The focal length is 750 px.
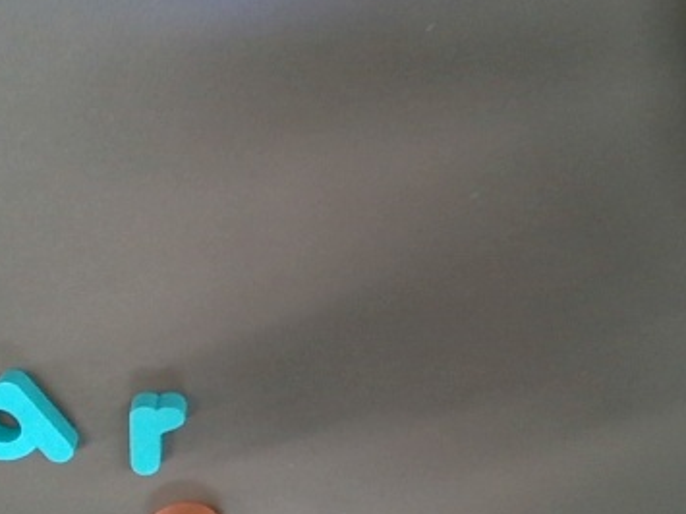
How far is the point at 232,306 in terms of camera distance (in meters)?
0.22

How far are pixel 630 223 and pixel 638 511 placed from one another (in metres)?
0.12

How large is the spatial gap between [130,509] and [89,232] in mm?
96

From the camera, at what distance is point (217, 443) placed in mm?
232

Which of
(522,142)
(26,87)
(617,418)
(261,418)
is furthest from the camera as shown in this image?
(617,418)

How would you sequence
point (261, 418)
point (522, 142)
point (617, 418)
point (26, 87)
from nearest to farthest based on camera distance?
point (26, 87) < point (522, 142) < point (261, 418) < point (617, 418)

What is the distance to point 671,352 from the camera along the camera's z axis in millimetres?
245

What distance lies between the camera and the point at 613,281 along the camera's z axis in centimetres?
23.2

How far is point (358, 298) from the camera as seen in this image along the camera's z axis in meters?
0.22

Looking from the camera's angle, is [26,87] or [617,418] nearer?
[26,87]

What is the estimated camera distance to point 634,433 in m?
0.26

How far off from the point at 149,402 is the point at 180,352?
0.059ft

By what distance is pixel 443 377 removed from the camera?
0.24 meters

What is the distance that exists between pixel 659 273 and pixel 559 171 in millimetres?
50

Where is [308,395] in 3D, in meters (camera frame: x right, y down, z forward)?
(-0.011, 0.043, 0.231)

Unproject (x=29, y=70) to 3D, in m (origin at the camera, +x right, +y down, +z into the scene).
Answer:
(-0.076, -0.045, 0.185)

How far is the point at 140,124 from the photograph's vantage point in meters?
0.19

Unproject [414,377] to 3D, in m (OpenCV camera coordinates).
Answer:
(0.022, 0.038, 0.234)

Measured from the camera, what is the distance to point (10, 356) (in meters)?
0.21

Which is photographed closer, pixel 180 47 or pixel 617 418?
pixel 180 47

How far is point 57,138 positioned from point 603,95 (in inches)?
5.68

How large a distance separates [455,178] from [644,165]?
0.06 m

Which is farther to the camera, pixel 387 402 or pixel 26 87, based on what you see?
pixel 387 402
